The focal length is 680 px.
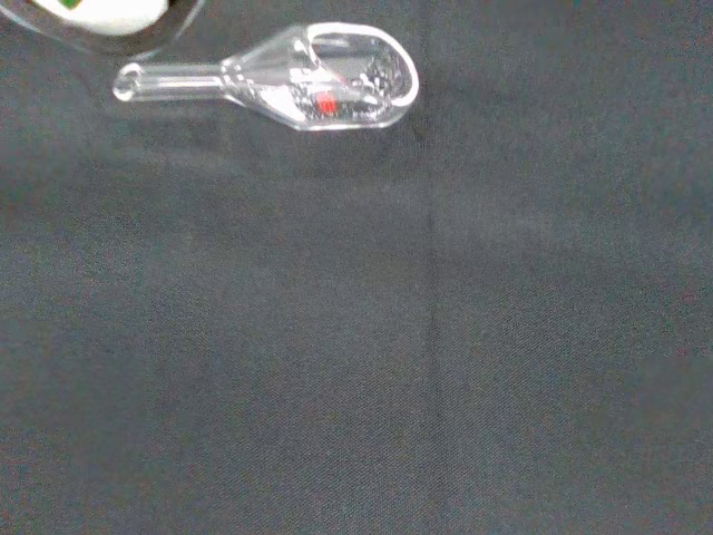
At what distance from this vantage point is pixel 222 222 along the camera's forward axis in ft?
0.769

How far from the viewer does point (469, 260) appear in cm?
25.2

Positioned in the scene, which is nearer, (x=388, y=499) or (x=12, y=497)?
(x=12, y=497)

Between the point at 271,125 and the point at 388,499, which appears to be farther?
the point at 271,125

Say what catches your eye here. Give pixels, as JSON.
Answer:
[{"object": "small clear glass scoop", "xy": [302, 81]}]

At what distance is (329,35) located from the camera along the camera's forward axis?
0.825 ft

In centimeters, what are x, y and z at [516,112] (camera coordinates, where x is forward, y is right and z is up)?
(28.6, 6.6, 6.6)

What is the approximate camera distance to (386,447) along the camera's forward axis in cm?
21.8

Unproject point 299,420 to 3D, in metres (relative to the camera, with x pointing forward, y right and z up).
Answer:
(0.214, -0.019, -0.048)

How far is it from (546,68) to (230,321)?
7.10 inches

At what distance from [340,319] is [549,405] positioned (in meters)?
0.079

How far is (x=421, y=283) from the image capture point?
0.800ft

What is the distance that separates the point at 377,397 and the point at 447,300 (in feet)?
0.148

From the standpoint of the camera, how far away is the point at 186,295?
221 millimetres

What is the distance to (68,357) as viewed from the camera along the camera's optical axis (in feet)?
0.674

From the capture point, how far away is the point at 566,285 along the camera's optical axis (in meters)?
0.258

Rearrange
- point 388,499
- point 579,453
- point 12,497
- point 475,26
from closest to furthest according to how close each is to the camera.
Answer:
point 12,497 < point 388,499 < point 579,453 < point 475,26
